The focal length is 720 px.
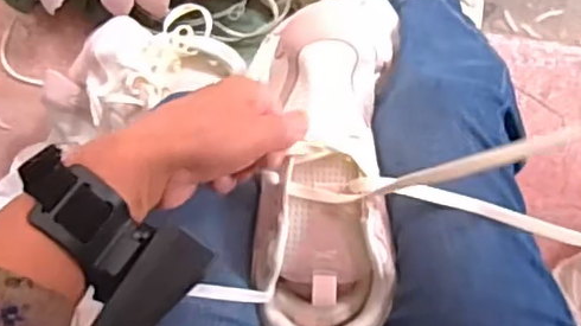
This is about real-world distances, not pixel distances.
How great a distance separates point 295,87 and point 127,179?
186 millimetres

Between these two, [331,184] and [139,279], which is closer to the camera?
[139,279]

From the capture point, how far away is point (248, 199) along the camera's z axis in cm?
49.3

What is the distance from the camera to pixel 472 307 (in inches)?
18.18

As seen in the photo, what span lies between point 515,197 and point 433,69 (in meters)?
0.113

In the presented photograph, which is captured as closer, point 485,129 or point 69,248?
point 69,248

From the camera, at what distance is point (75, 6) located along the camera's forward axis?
94.4cm

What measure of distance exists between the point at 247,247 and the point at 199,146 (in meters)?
0.148

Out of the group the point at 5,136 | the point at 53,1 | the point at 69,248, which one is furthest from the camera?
the point at 5,136

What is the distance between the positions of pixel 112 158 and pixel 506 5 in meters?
0.767

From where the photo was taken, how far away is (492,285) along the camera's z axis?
1.523ft

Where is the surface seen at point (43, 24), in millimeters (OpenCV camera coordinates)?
(-336, -188, 969)

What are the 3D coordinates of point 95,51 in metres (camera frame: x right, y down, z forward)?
(-0.212, -0.121, 0.778)

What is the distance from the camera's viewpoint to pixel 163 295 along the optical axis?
0.353 meters

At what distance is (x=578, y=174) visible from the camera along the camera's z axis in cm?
93.2

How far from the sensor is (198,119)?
0.366 m

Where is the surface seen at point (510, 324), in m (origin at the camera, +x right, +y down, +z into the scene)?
(0.138, 0.101, 0.460)

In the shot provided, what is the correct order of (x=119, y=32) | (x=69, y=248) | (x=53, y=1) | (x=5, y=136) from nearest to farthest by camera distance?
(x=69, y=248) → (x=119, y=32) → (x=53, y=1) → (x=5, y=136)

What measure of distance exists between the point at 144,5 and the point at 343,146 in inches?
18.00

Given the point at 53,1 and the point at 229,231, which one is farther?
the point at 53,1

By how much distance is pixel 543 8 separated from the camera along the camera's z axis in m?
0.981

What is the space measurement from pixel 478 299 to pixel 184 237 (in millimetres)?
210

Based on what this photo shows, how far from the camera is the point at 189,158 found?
0.357m
